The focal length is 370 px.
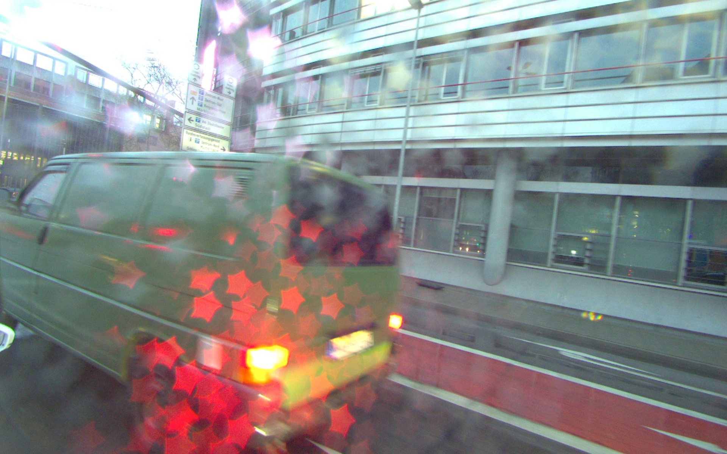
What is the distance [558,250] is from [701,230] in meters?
3.30

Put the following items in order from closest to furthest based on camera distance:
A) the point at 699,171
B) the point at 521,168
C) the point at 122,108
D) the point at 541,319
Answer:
the point at 541,319 < the point at 699,171 < the point at 521,168 < the point at 122,108

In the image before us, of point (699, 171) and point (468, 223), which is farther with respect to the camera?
point (468, 223)

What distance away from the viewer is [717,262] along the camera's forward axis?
12877 millimetres

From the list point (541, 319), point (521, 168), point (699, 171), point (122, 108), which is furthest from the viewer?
point (122, 108)

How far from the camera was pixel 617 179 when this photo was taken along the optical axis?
34.1 feet

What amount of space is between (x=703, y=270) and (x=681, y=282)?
5.21 metres

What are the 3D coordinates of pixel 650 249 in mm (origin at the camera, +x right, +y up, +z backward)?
(7615, -307, -9964)

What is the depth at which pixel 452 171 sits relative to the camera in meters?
12.9

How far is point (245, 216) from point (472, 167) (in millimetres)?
11515

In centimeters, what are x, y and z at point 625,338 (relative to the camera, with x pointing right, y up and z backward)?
(550, -205, -789)

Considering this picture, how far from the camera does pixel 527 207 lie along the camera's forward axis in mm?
11758

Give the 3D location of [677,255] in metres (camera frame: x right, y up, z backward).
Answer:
(8.08, -0.45, -9.67)

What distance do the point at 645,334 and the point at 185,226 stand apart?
10056 mm

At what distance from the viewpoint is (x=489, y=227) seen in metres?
12.2

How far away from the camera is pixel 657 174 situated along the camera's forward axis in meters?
9.98

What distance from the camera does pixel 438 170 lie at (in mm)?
13261

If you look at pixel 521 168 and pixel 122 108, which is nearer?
pixel 521 168

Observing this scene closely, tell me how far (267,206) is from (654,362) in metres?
8.05

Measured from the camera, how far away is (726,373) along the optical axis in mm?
6478

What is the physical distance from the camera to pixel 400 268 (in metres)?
3.18

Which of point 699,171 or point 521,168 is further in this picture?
point 521,168

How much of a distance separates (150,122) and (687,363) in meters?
18.6
